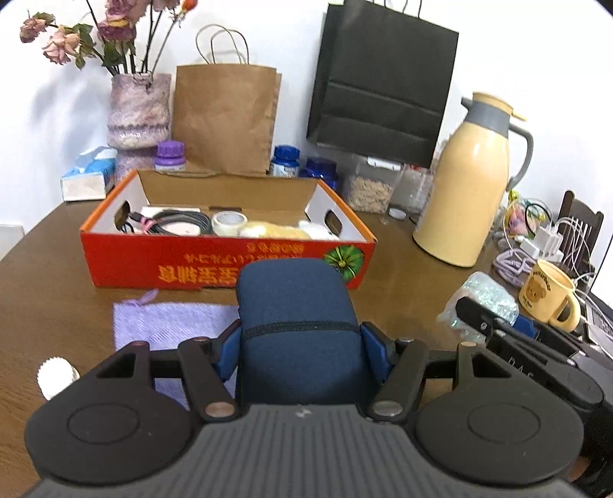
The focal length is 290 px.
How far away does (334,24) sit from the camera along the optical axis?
412 millimetres

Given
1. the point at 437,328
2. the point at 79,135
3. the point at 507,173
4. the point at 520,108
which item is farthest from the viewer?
the point at 520,108

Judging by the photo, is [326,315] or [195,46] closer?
[326,315]

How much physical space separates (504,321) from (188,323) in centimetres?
23.9

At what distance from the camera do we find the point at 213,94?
0.463m

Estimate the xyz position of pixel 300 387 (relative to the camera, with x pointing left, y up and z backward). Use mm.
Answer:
(2, -54, -108)

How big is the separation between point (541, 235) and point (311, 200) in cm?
66.3

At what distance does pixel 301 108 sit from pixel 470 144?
0.358 m

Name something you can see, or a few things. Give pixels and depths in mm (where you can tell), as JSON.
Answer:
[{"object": "dark blue padded pouch", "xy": [295, 307], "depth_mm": 136}, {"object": "wooden table", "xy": [50, 291]}, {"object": "red cardboard box", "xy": [226, 264], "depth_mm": 285}, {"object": "lilac cloth bag", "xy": [172, 324], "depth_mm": 201}]

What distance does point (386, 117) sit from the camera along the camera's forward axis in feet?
1.616

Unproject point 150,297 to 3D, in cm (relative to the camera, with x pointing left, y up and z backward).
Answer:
(16.2, -4.4, -26.8)

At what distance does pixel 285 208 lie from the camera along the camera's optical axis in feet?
1.681

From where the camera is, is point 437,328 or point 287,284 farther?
point 437,328

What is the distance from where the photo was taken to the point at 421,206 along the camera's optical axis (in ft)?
2.364

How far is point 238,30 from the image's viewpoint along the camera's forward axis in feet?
1.468

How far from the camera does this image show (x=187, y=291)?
0.952 ft

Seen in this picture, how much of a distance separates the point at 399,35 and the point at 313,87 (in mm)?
216

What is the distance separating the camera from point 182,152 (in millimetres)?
474
